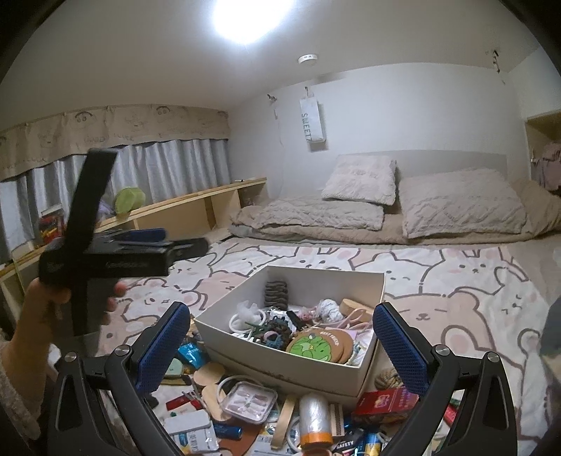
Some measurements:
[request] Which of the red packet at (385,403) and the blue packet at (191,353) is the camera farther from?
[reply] blue packet
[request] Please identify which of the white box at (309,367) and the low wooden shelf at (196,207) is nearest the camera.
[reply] white box
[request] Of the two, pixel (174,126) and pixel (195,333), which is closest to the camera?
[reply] pixel (195,333)
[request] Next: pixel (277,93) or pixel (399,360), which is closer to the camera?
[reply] pixel (399,360)
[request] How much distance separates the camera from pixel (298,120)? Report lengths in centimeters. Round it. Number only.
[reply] 130
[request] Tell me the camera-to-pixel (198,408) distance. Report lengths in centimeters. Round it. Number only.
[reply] 26
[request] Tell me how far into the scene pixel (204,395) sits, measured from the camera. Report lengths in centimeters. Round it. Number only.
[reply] 28
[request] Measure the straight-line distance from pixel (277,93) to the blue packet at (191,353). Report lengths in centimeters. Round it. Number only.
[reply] 158
